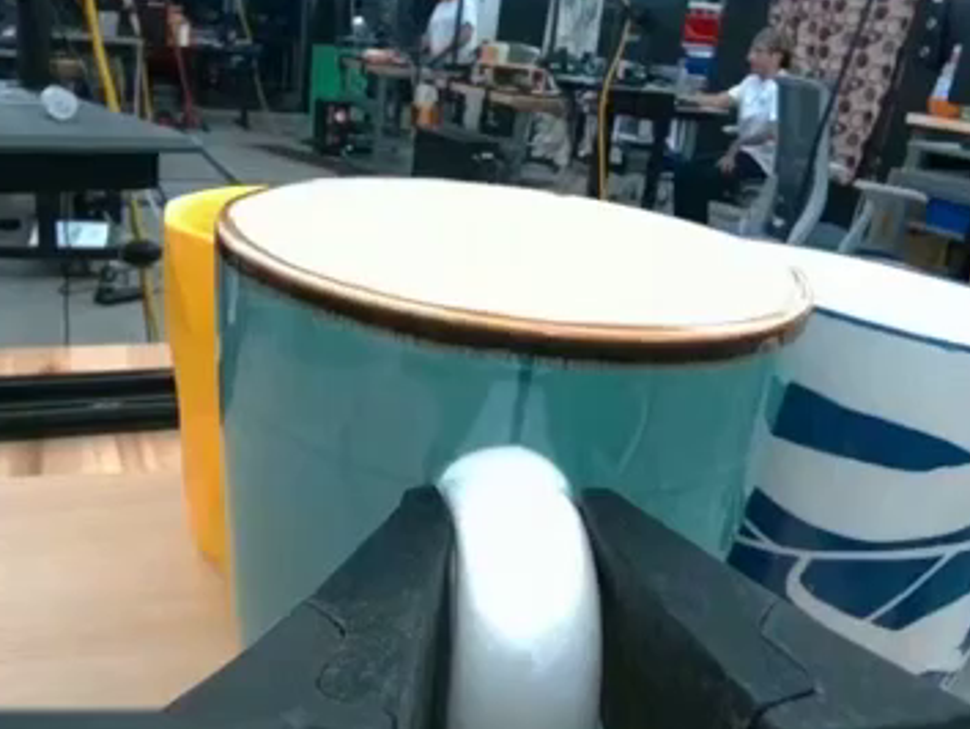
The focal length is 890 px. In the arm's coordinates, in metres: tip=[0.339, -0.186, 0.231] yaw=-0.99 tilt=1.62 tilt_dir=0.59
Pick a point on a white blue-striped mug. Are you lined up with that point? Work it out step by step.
White blue-striped mug: pixel (938, 489)
Spot straight below the gripper: (522, 520)
Gap right in the image ≈ 0.075 m
Gap up in the image ≈ 0.038 m
Image right, in the arm's axes = (cos(yaw), sin(yaw)) = (cos(-0.99), sin(-0.99)) = (0.549, -0.836)
Image up, in the arm's axes = (-sin(yaw), cos(yaw)) = (0.836, 0.549)
Move = gap right × image right + gap up × image up = 0.075 × (0.549, -0.836) + 0.038 × (0.836, 0.549) = (0.073, -0.042) m
Target = tip + move = (0.339, -0.186) + (0.073, -0.042) = (0.412, -0.228) m
Distance to move = √(0.073² + (-0.042)²) = 0.084 m
Lined up (within 0.02 m)? 0.084 ≥ 0.02, so no
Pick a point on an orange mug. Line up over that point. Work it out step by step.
Orange mug: pixel (195, 365)
Spot straight below the gripper: (522, 520)
Gap right in the image ≈ -0.071 m
Gap up in the image ≈ 0.122 m
Image right, in the arm's axes = (cos(yaw), sin(yaw)) = (cos(-0.99), sin(-0.99)) = (0.549, -0.836)
Image up, in the arm's axes = (-sin(yaw), cos(yaw)) = (0.836, 0.549)
Move = gap right × image right + gap up × image up = -0.071 × (0.549, -0.836) + 0.122 × (0.836, 0.549) = (0.063, 0.126) m
Target = tip + move = (0.339, -0.186) + (0.063, 0.126) = (0.402, -0.060) m
Distance to move = √(0.063² + 0.126²) = 0.141 m
Lined up to begin with (within 0.02 m)? 0.141 ≥ 0.02, so no
